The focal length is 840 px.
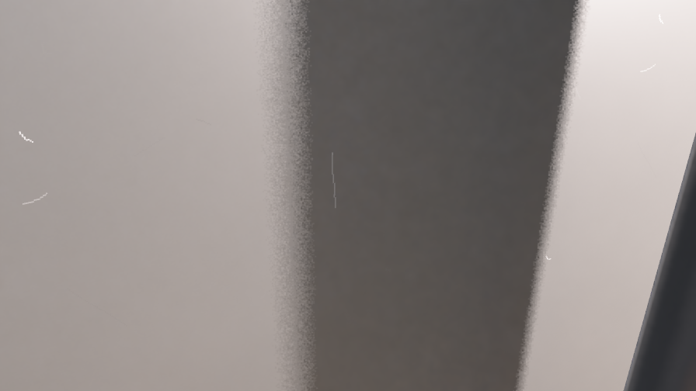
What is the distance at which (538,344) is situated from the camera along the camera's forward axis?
1.097ft

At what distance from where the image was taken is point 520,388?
344 millimetres

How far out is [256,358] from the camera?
269 mm

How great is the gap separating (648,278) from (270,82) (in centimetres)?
20.0

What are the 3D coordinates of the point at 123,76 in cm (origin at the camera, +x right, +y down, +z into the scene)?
(-5.4, -2.9, 20.2)

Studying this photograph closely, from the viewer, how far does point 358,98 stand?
236mm

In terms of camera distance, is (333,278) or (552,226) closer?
(333,278)

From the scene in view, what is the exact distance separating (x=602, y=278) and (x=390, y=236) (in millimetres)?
109

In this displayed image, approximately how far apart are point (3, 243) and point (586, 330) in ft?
0.760

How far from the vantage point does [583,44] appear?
10.41 inches

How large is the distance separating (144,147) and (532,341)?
0.605ft

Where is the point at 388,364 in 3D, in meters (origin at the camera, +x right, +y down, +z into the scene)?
(0.014, 0.060, 0.299)

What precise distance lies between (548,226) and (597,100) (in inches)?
1.92

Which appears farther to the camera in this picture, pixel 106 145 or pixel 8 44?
pixel 106 145

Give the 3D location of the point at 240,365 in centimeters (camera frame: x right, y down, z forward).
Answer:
(-3.4, 5.4, 26.7)

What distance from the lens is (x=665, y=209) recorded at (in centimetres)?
32.7

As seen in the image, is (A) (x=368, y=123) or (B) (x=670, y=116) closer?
(A) (x=368, y=123)

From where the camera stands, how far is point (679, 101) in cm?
29.9

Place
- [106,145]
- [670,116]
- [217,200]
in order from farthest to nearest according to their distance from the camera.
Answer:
[670,116] > [217,200] > [106,145]

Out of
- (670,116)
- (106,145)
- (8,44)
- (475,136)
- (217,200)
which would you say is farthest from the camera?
(670,116)

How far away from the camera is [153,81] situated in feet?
0.677

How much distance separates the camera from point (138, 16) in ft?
0.646

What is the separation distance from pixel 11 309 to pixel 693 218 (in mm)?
179
